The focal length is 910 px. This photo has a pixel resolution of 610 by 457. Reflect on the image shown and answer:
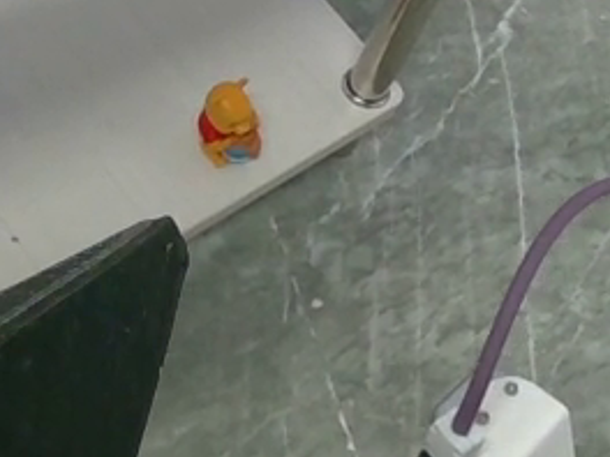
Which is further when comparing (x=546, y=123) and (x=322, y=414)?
(x=546, y=123)

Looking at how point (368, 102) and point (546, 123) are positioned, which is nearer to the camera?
point (368, 102)

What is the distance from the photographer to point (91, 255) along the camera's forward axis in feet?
0.44

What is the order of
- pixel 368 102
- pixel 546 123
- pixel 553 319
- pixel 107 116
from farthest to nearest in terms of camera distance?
pixel 546 123 > pixel 553 319 > pixel 368 102 > pixel 107 116

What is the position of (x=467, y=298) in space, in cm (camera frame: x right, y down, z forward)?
(10.4, 4.5, 57.6)

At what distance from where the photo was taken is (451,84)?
0.65 m

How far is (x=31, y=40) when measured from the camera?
1.671 ft

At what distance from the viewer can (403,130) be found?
2.040ft

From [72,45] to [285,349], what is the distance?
206mm

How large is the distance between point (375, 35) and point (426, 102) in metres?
0.14

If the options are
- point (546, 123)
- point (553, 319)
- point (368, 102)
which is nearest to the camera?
point (368, 102)

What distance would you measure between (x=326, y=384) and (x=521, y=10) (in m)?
0.35

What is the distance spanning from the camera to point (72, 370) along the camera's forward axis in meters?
0.12

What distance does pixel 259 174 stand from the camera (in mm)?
506

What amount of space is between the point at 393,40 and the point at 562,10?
0.939ft

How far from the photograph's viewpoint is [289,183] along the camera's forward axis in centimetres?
58.3

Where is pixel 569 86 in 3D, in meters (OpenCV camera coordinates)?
(0.205, -0.110, 0.678)

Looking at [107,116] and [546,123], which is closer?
[107,116]

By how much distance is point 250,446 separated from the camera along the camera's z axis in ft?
1.67

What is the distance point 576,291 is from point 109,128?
1.037 ft

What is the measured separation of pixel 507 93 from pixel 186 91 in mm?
259

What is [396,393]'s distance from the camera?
1.767 ft

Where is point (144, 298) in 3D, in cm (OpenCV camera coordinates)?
(-2.3, 1.0, 14.2)
